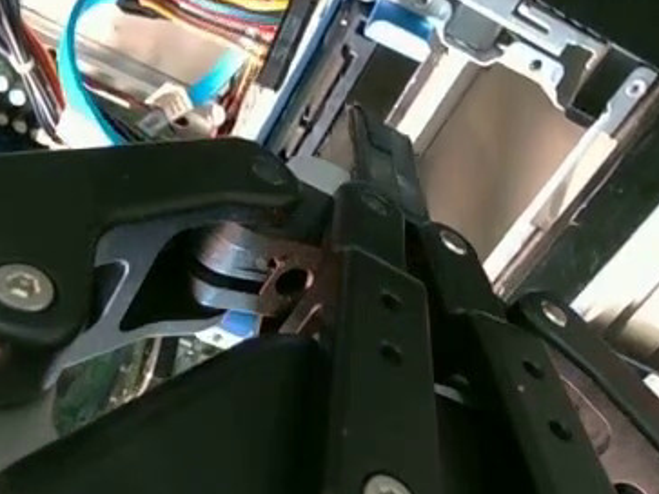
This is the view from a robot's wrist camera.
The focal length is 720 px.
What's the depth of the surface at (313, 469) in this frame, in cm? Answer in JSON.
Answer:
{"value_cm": 6.9}
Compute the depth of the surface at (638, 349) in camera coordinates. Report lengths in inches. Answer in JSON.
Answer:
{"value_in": 17.7}
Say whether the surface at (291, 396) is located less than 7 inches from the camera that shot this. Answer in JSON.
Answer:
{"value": true}
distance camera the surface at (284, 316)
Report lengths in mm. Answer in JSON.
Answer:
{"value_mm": 118}
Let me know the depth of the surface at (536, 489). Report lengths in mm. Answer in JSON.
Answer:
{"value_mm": 77}
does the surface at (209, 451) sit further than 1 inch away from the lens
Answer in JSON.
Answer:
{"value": true}
